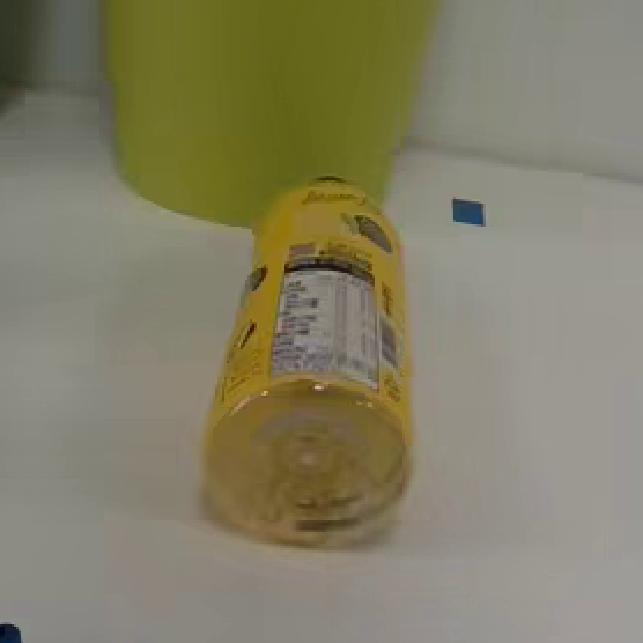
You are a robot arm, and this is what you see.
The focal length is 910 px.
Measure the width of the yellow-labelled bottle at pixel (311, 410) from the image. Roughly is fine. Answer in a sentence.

The real-world width of the yellow-labelled bottle at pixel (311, 410) is close to 57 mm.

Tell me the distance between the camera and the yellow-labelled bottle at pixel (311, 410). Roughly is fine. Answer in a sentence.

From the viewpoint of this photo, the yellow-labelled bottle at pixel (311, 410) is 257 mm away.

